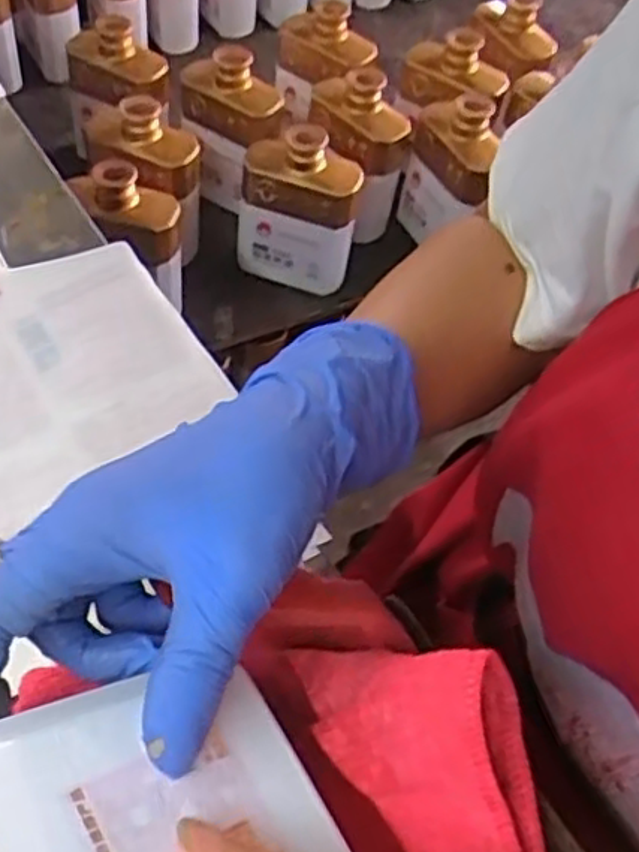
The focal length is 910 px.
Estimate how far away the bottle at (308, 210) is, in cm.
90.1
